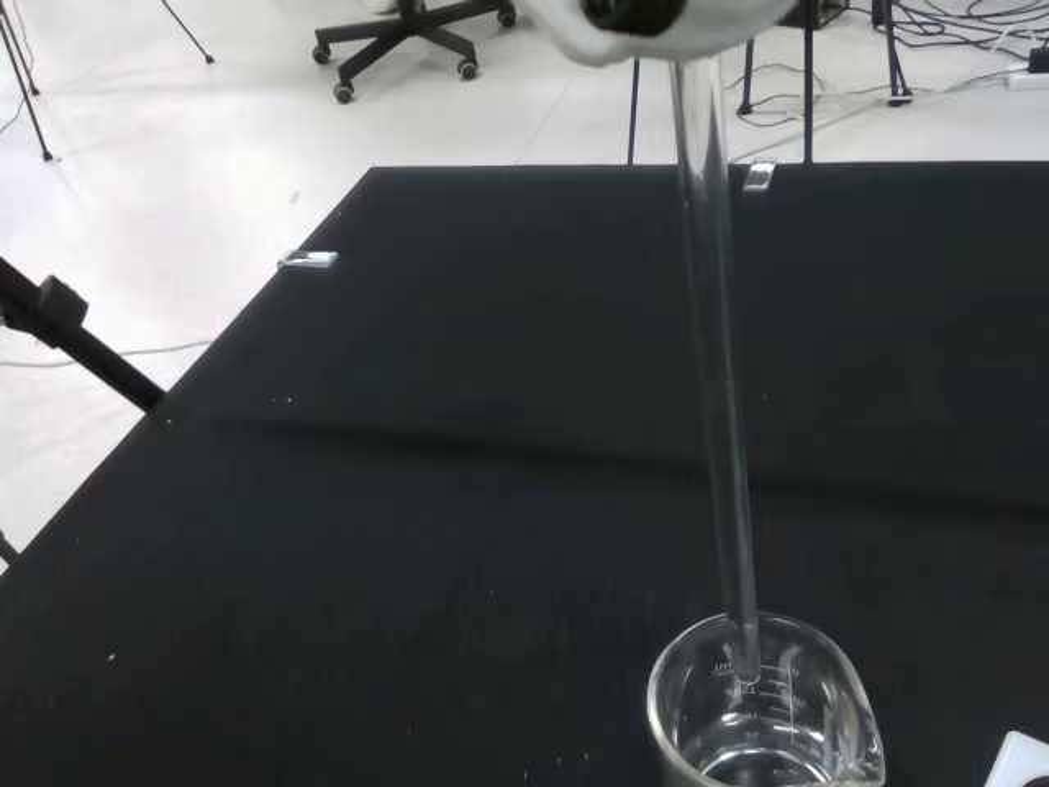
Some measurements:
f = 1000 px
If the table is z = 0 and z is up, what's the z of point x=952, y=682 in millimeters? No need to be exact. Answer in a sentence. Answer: Point x=952, y=682 is 0 mm above the table.
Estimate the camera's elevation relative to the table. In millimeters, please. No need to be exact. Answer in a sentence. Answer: The camera is 385 mm above the table.
